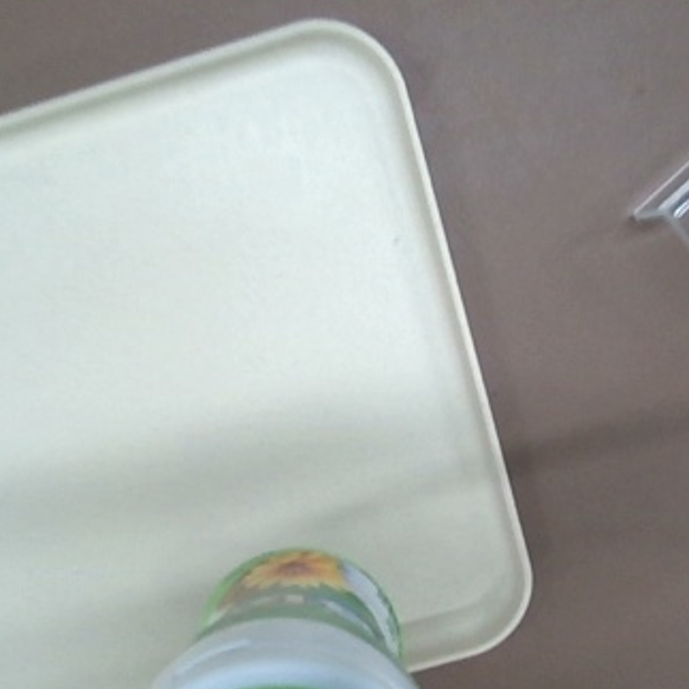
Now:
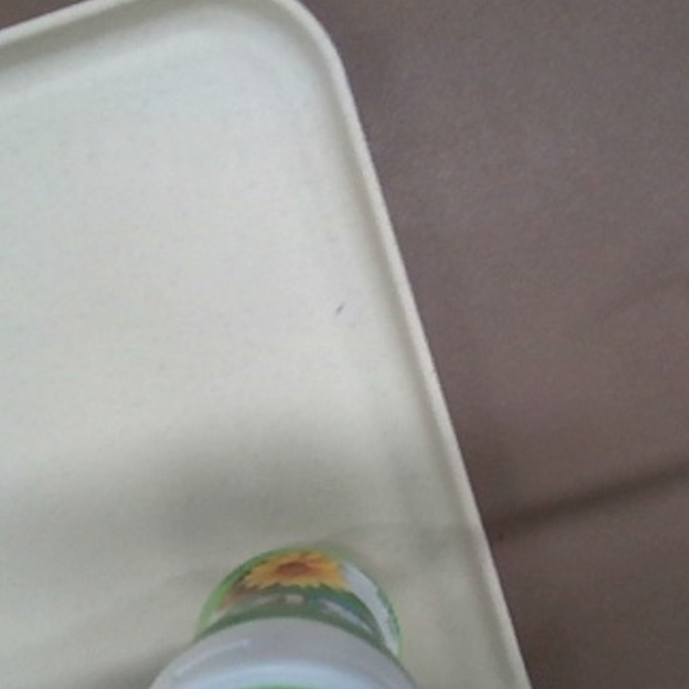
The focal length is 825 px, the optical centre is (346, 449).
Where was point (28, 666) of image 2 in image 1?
[186, 468]
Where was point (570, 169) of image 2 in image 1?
[546, 154]
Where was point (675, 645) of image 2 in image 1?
[601, 466]
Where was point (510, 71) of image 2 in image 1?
[510, 89]
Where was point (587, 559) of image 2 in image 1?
[547, 409]
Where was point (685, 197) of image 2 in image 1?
[619, 174]
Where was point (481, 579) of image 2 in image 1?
[479, 418]
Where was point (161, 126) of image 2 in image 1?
[285, 118]
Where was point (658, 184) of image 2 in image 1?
[602, 166]
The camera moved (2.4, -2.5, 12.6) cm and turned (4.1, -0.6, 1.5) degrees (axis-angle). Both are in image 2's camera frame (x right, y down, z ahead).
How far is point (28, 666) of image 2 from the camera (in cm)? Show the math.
In image 1: (186, 468)
Lens distortion: small
With the camera's turn undone = (186, 468) rotated by (-4.1, 0.6, -1.5) degrees = (196, 531)
Parallax in x = 196 - 28 = 168 px
Pixels from centre = 196 - 346 = -150 px
Depth = (focal length × move right - pixels from centre × move ahead) / parallax = (825 × 2.4 - (-150) × 12.6) / 168 = (1980 - (-1890)) / 168 = 3870 / 168 = 23.0 cm
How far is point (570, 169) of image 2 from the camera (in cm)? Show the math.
In image 1: (546, 154)
Lens distortion: small
With the camera's turn undone = (546, 154) rotated by (-4.1, 0.6, -1.5) degrees = (544, 213)
Parallax in y = 213 - 169 = 44 px
Pixels from centre = 213 - 449 = -236 px
Depth = (focal length × move down - pixels from centre × move ahead) / parallax = (825 × (-2.5) - (-236) × 12.6) / 44 = (-2062.5 - (-2973.6)) / 44 = 911.1 / 44 = 20.7 cm
